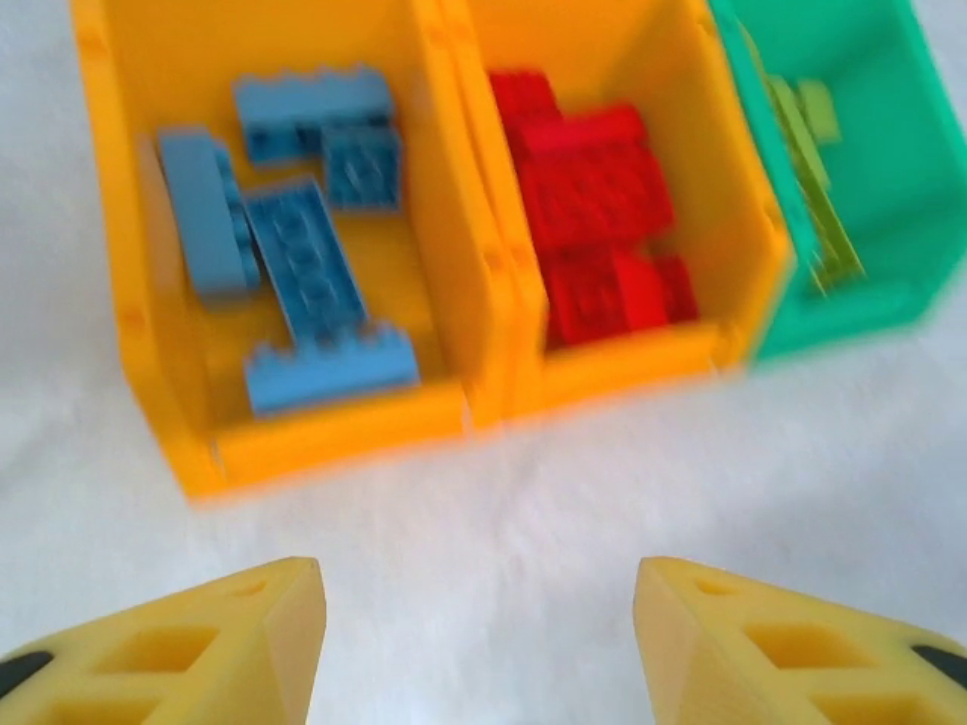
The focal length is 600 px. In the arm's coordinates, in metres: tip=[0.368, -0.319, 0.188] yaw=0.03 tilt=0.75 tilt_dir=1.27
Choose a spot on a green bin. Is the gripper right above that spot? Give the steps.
Green bin: pixel (892, 198)
Spot straight below the gripper: (364, 542)
Gap right in the image ≈ 0.258 m
Gap up in the image ≈ 0.167 m
Image right, in the arm's axes = (cos(yaw), sin(yaw)) = (cos(0.03), sin(0.03)) = (1.000, 0.030)
Image up, in the arm's axes = (-sin(yaw), cos(yaw)) = (-0.030, 1.000)
Move = gap right × image right + gap up × image up = 0.258 × (1.000, 0.030) + 0.167 × (-0.030, 1.000) = (0.253, 0.175) m
Goal = tip + move = (0.368, -0.319) + (0.253, 0.175) = (0.621, -0.144) m
Distance to move = √(0.253² + 0.175²) = 0.308 m
Lined up (within 0.02 m)? 0.308 ≥ 0.02, so no
